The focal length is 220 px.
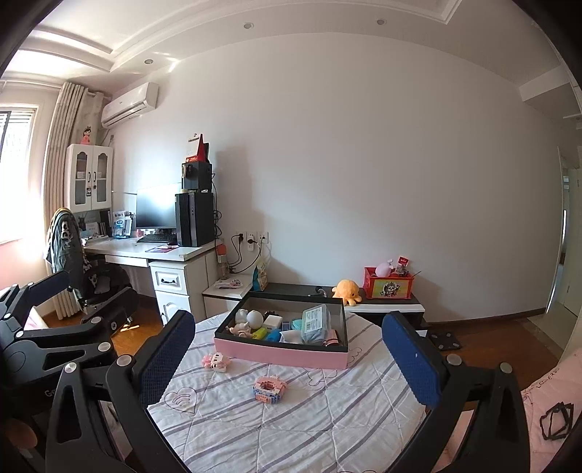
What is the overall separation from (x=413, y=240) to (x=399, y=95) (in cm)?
115.8

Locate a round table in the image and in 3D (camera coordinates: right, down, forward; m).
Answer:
[291,429], at (0.007, 0.272, 0.258)

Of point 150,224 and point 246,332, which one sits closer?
point 246,332

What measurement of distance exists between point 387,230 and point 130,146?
2554 millimetres

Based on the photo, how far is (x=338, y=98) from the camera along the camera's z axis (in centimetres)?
138.4

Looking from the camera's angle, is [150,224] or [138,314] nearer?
[150,224]

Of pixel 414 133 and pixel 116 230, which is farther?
pixel 116 230

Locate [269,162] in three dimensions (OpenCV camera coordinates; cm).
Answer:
(-12.5, -63.7, 156.0)

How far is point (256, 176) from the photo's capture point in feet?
5.230

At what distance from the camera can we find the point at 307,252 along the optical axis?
5.365 feet

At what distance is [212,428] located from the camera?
0.811ft

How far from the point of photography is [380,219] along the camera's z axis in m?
1.509

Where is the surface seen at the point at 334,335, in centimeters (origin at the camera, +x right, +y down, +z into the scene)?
(10.2, 18.5, 45.0)

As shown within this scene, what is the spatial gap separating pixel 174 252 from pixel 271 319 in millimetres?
999

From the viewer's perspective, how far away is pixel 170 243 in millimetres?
1487

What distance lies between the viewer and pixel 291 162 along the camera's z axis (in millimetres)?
1537

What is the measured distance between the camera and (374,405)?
29.1 centimetres

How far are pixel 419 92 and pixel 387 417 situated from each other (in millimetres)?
2043
